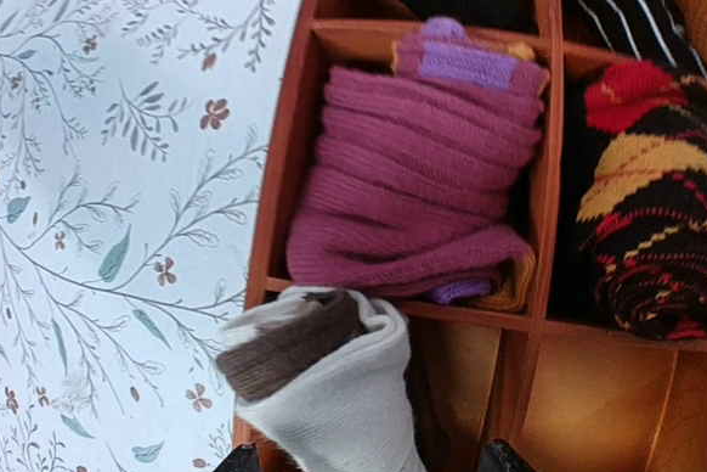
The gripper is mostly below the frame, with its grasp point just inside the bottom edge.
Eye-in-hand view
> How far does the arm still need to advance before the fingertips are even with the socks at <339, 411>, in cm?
0.9 centimetres
